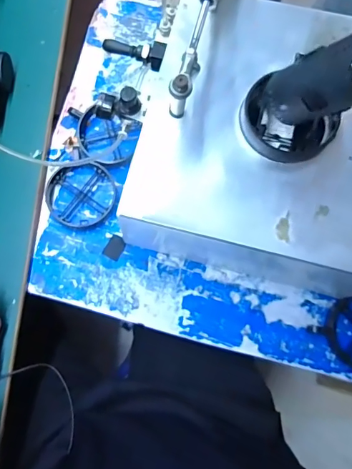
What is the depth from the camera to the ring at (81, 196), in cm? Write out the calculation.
Edge pixels: (45, 196), (117, 196)
Actual size parallel to the image plane ≈ 10.4 cm
Apparent size = 117 - 45 = 72 px
Focal length ≈ 420 px
Depth = focal length * actual size / apparent size = 420 * 10.4 / 72 = 60.7 cm
